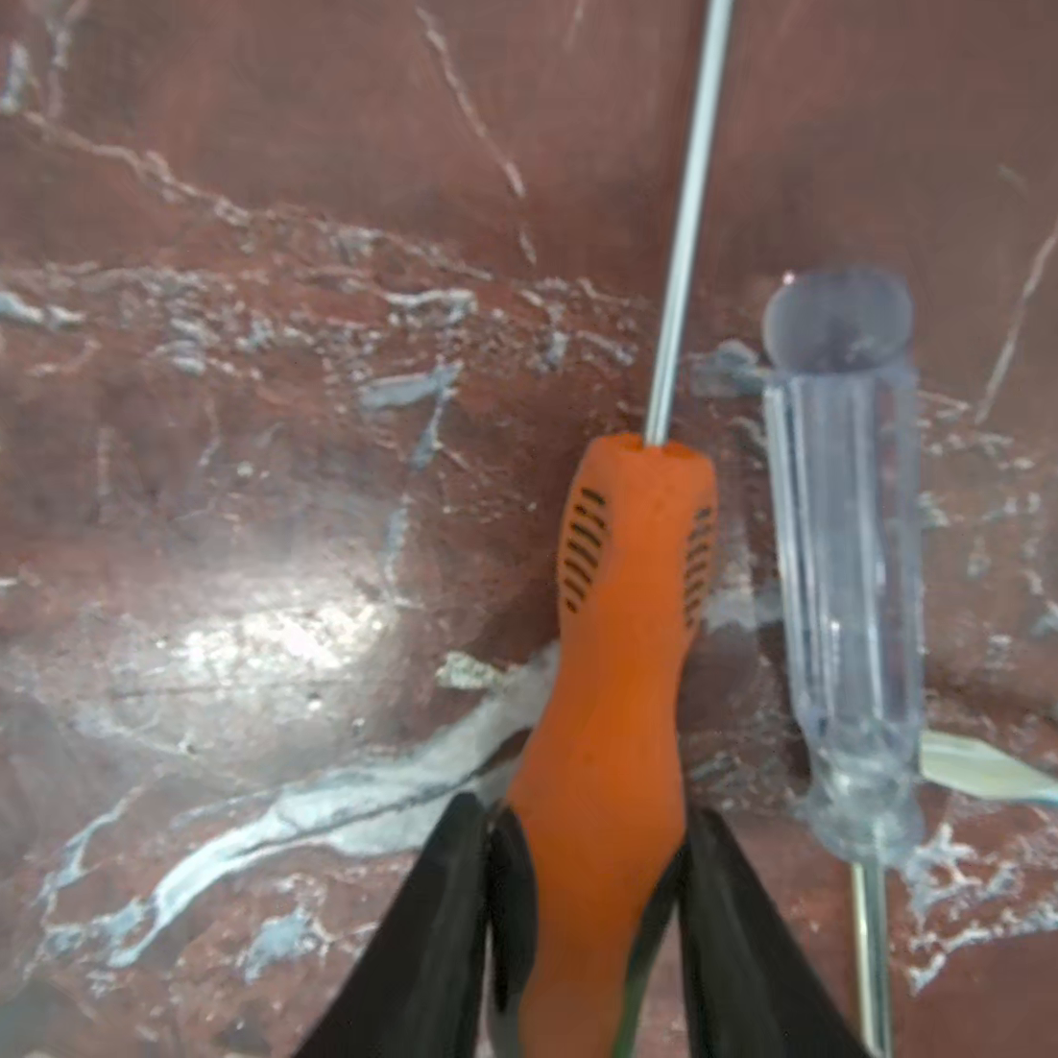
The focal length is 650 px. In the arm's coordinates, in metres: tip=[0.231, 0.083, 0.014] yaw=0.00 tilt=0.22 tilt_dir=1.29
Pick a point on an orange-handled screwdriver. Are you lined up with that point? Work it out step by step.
Orange-handled screwdriver: at (594, 807)
Going straight down, the gripper lands at: (586, 842)
Error right in the picture ~ 0.000 m
Error up in the picture ~ 0.020 m
Picture right, in the arm's axes = (cos(yaw), sin(yaw)) = (cos(0.00), sin(0.00)) = (1.000, 0.000)
Picture up, in the arm's axes = (-sin(yaw), cos(yaw)) = (0.000, 1.000)
Move = error right * picture right + error up * picture up = 0.000 * (1.000, 0.000) + 0.020 * (0.000, 1.000) = (0.000, 0.020) m
Goal = tip + move = (0.231, 0.083) + (0.000, 0.020) = (0.231, 0.103) m
Distance to move = sqrt(0.000**2 + 0.020**2) = 0.02000 m
Lined up (within 0.02 m)? 0.02000 >= 0.02, so no
